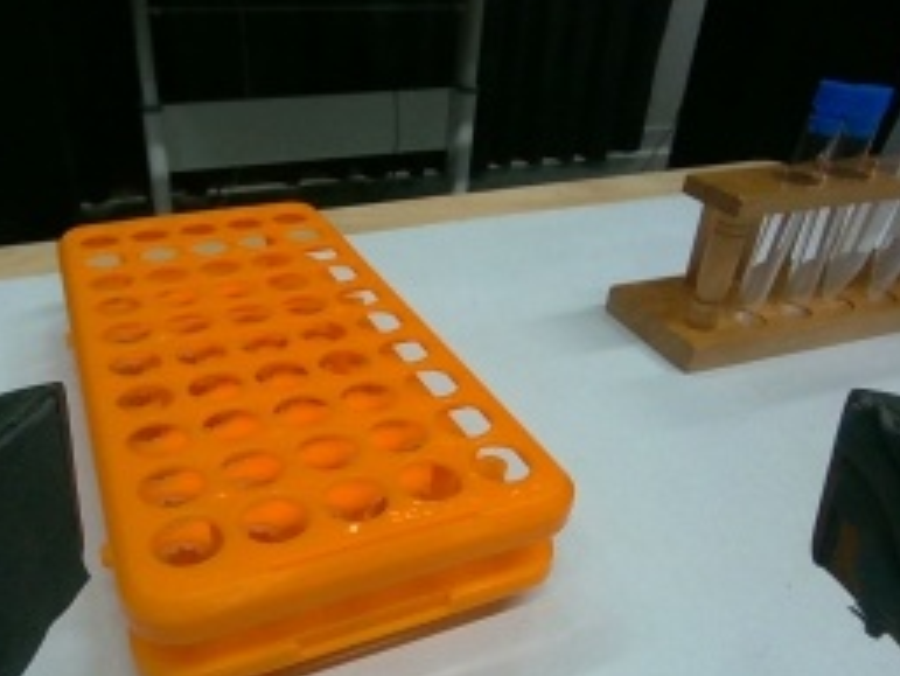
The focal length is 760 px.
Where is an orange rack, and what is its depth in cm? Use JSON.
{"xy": [334, 499], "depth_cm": 21.0}
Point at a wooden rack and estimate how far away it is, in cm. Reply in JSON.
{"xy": [677, 309], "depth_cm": 38.2}
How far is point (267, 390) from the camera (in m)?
0.249
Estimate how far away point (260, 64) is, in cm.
193.6
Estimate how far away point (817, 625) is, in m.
0.237
